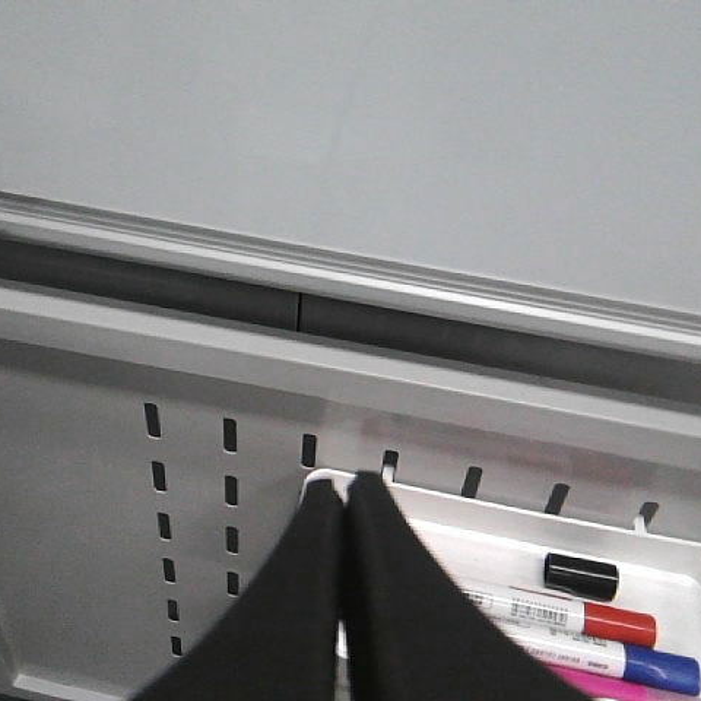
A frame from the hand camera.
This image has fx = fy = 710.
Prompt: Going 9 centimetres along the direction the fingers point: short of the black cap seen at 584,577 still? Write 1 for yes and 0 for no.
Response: 1

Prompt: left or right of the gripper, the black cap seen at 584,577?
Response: My answer: right.

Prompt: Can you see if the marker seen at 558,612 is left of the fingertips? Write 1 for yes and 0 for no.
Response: 0

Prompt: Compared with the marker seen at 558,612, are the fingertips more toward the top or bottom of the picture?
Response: The fingertips are nearer the top of the picture than the marker seen at 558,612.

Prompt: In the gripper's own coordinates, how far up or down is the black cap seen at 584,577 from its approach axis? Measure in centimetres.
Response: Go 15.3 centimetres down.

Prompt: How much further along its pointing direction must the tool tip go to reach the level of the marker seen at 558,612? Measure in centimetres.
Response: About 15.8 centimetres.

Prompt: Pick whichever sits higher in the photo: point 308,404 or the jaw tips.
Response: Point 308,404 is higher in the photo.

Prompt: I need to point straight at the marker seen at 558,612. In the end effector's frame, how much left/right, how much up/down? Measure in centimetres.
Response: Move 9.6 centimetres right and 15.9 centimetres down.

